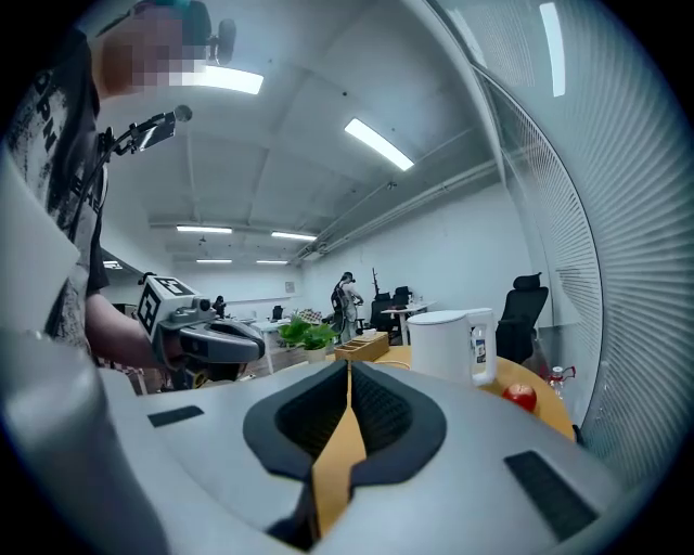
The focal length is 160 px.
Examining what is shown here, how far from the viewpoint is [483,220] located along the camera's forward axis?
2378mm

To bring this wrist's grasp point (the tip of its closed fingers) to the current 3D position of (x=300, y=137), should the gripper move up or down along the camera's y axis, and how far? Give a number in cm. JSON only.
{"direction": "up", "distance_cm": 246.7}

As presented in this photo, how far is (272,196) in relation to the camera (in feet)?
11.848

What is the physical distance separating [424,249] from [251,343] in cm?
371.0

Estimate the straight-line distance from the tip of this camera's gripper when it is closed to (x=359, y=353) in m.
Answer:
0.639

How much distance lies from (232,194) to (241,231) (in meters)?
1.402

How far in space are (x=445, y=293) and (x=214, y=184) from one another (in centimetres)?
545.7

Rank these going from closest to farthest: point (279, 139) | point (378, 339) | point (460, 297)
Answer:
point (378, 339) < point (279, 139) < point (460, 297)

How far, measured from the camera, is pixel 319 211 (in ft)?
15.219

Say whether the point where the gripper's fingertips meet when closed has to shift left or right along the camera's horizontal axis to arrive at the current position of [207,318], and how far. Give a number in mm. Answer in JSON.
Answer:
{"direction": "left", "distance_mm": 202}

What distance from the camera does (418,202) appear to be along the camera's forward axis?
292.9 cm

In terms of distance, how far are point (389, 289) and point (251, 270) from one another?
5256mm

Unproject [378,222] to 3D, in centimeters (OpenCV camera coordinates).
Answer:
(71.0, -131.2, 375.1)

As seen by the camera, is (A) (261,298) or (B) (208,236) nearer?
(B) (208,236)

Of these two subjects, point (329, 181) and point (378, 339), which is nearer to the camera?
point (378, 339)

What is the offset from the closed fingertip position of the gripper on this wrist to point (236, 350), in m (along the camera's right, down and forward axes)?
(-0.118, 0.028, 0.047)

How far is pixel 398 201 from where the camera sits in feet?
12.155

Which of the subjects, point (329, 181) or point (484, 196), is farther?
point (329, 181)

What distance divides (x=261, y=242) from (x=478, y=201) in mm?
6481

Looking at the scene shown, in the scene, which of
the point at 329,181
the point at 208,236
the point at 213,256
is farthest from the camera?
the point at 213,256

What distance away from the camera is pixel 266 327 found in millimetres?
2544

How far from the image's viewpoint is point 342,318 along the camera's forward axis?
2977 millimetres

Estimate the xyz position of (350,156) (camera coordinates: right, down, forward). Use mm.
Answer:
(34, -2427, 2842)

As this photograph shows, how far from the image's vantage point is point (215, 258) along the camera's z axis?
16.559 ft

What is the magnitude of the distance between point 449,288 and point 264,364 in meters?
3.861

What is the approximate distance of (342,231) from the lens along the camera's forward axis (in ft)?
17.362

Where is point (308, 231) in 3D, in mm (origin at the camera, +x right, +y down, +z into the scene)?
(-1447, -1659, 5633)
